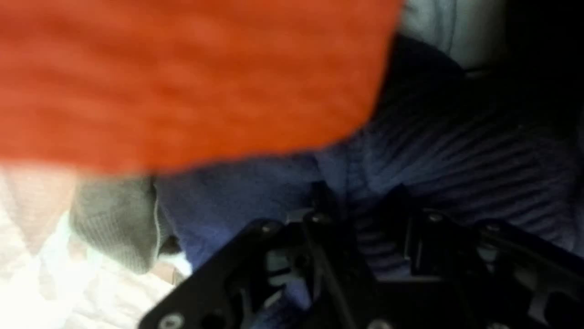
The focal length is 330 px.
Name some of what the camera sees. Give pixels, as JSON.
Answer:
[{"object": "blurred orange-red sheet", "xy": [191, 87]}]

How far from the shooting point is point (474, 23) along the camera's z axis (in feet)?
0.61

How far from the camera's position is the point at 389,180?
0.495 ft

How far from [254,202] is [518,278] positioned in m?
0.11

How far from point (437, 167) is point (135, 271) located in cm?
22.1

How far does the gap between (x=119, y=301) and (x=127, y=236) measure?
6.3 cm

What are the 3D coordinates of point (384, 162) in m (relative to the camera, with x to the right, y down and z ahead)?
(0.041, -0.001, 0.150)

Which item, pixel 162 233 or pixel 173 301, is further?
pixel 162 233

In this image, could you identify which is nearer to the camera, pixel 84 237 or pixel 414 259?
pixel 414 259

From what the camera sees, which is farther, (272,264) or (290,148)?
(290,148)

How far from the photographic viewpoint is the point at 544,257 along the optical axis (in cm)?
10.2

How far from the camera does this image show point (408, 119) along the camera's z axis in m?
0.15

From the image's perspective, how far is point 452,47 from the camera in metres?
0.19

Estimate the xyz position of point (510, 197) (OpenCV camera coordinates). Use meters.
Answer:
(0.093, 0.013, 0.143)

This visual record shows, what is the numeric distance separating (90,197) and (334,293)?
7.84 inches

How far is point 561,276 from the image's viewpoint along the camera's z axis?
0.10 metres

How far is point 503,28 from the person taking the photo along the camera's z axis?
19.1cm

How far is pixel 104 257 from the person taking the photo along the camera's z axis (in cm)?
24.2
